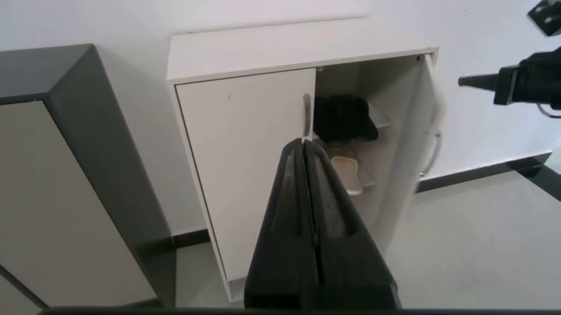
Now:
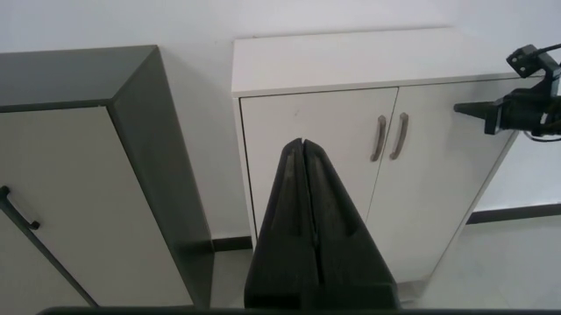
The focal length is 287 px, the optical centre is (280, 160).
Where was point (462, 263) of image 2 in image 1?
[405, 230]
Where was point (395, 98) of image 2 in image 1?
[315, 77]
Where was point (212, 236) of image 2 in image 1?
[172, 233]
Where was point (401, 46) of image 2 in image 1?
[322, 35]
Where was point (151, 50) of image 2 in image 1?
[87, 48]
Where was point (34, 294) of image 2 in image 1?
out of view
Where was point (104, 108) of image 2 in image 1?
[41, 102]
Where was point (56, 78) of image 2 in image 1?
out of view
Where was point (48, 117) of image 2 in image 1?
out of view
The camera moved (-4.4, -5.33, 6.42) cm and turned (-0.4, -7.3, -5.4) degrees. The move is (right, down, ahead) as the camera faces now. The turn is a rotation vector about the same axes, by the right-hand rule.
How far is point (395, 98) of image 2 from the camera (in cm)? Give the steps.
Same point in image 1: (315, 77)
Lens distortion: small
Without the rotation = (315, 77) rotated by (0.4, 7.3, 5.4) degrees = (361, 78)
Parallax in x = 361 - 395 = -34 px
Pixels from centre = 361 - 280 = 81 px
Depth = (focal length * move right - pixels from centre * move ahead) / parallax = (287 * (-4.4) - 81 * 6.42) / (-34) = (-1262.8 - 520.02) / (-34) = -1782.82 / (-34) = 52.4 cm
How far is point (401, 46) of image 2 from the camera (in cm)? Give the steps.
Same point in image 1: (322, 35)
Lens distortion: small
Without the rotation = (322, 35) rotated by (0.4, 7.3, 5.4) degrees = (373, 35)
Parallax in x = 373 - 401 = -28 px
Pixels from centre = 373 - 280 = 93 px
Depth = (focal length * move right - pixels from centre * move ahead) / parallax = (287 * (-4.4) - 93 * 6.42) / (-28) = (-1262.8 - 597.06) / (-28) = -1859.86 / (-28) = 66.4 cm
